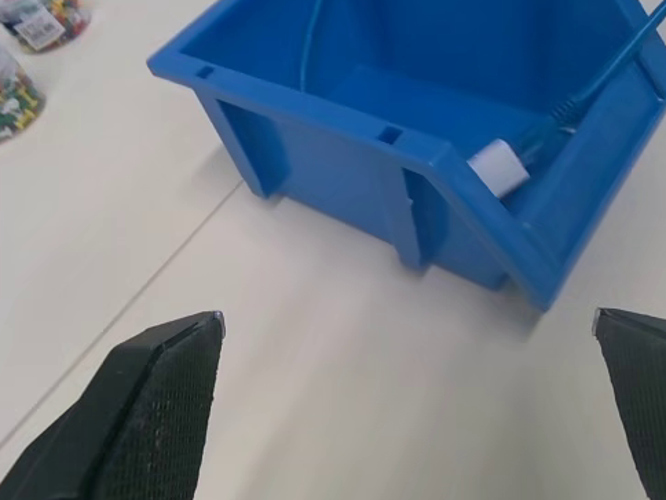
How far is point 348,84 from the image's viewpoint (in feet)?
1.015

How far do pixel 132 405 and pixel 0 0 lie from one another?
46.7 cm

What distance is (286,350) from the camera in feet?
0.744

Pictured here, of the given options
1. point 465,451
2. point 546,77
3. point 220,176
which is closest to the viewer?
point 465,451

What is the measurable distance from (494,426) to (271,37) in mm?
203

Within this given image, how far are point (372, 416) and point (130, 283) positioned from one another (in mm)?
145

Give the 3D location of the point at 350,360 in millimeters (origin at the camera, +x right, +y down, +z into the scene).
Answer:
(7, 44, 216)

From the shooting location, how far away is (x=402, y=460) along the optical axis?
0.188 m

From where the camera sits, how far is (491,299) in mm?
214

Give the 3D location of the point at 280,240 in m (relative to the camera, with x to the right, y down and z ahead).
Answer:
(-0.025, -0.004, 0.264)

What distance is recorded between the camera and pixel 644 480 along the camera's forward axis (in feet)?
0.264

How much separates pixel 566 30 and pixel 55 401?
0.270 m

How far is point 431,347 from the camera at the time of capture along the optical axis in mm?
209

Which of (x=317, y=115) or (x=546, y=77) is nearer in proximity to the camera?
(x=317, y=115)

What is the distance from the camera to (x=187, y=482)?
3.18 inches

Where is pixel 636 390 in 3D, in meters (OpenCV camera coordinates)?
(0.050, 0.023, 0.084)

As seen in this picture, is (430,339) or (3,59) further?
(3,59)

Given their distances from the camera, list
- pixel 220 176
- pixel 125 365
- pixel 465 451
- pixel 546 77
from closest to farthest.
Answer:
pixel 125 365
pixel 465 451
pixel 546 77
pixel 220 176

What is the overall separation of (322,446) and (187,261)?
0.397 ft

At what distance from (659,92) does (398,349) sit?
14.3 centimetres

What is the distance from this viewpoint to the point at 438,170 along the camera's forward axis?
0.157 meters

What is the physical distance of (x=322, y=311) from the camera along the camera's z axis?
23.3 cm

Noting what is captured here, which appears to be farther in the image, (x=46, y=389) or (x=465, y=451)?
(x=46, y=389)
